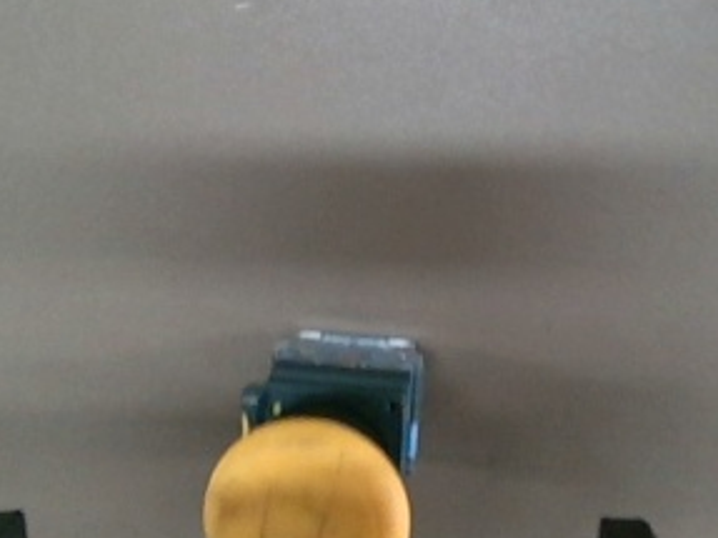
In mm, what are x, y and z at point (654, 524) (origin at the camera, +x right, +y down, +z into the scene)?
(78, 67, 259)

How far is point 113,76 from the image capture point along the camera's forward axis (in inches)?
9.73

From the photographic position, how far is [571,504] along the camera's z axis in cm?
26.0

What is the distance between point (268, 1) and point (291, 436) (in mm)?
114

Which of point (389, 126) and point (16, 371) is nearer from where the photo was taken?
point (389, 126)

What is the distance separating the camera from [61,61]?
0.248 meters

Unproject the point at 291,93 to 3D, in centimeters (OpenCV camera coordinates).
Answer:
(-1.7, -4.5, 24.4)

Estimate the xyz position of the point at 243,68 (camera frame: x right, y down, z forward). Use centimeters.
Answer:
(-2.9, -5.1, 24.4)

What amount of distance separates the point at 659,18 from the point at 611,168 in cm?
3.9

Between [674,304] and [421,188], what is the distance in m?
0.071

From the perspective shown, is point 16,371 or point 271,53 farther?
point 16,371

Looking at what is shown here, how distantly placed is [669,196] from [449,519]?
0.338ft

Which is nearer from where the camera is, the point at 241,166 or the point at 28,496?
the point at 241,166

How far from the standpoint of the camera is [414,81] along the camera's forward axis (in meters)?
0.241

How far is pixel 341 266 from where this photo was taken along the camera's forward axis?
0.828 feet

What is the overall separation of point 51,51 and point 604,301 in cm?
15.6

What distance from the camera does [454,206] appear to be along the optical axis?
0.809 feet

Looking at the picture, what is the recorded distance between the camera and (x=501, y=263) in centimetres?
24.8

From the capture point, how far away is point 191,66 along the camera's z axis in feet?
0.804

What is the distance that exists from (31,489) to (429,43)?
0.531 feet

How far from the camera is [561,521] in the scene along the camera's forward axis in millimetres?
261
